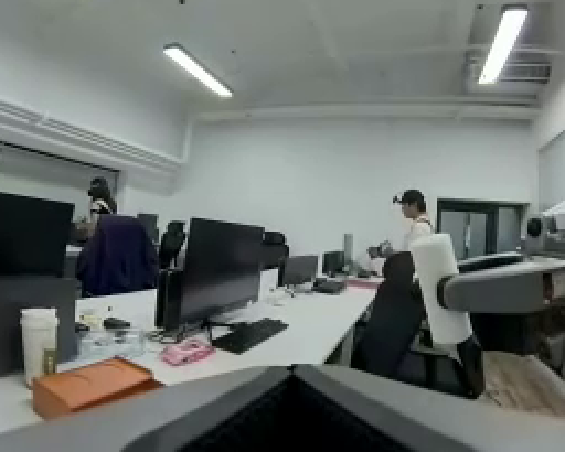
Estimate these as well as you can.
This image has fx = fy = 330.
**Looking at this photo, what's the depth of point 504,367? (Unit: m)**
2.92m.

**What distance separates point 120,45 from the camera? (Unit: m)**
3.78m.

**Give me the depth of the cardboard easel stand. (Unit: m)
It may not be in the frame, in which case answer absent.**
absent

